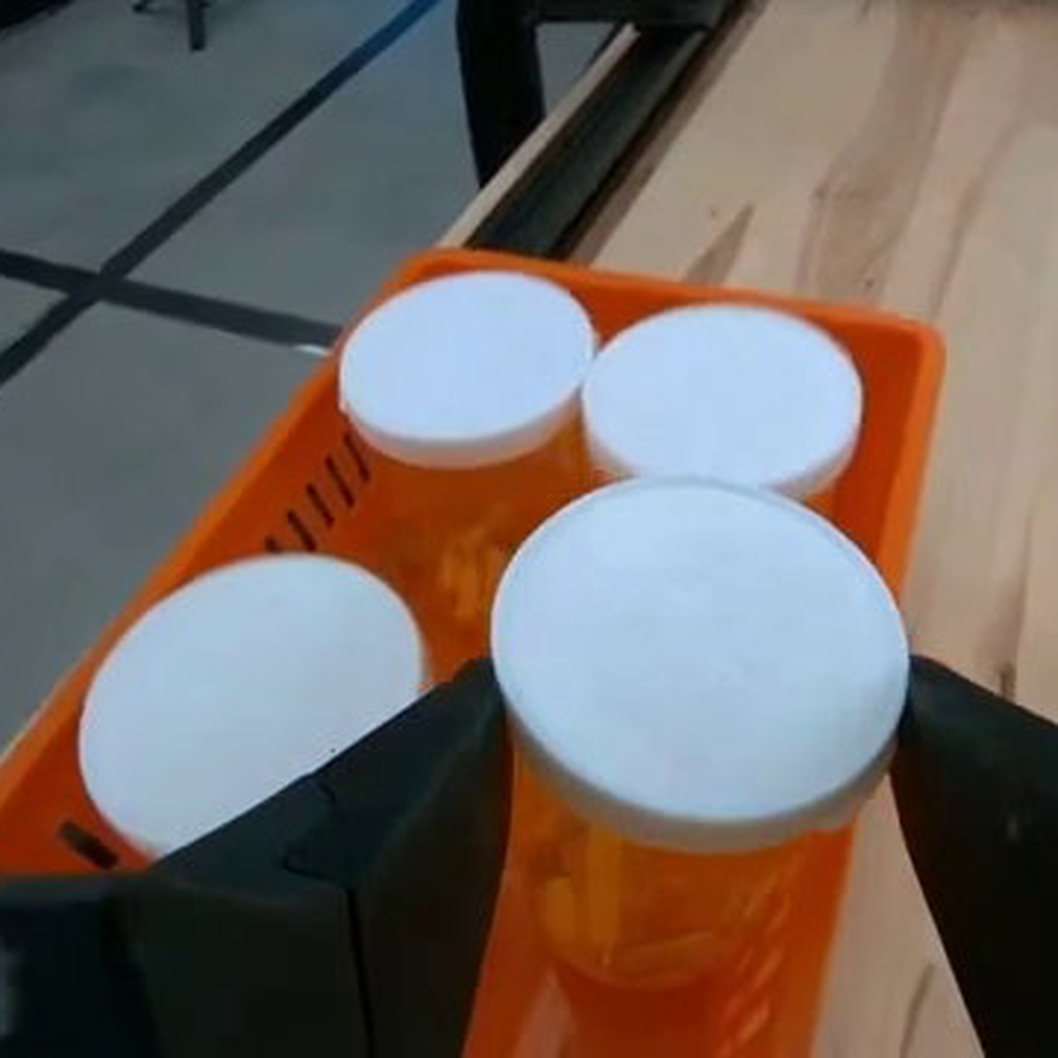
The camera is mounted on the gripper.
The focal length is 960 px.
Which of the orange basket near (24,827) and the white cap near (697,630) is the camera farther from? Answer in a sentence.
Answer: The orange basket, it's more distant.
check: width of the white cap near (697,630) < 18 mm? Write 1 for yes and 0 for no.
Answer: 0
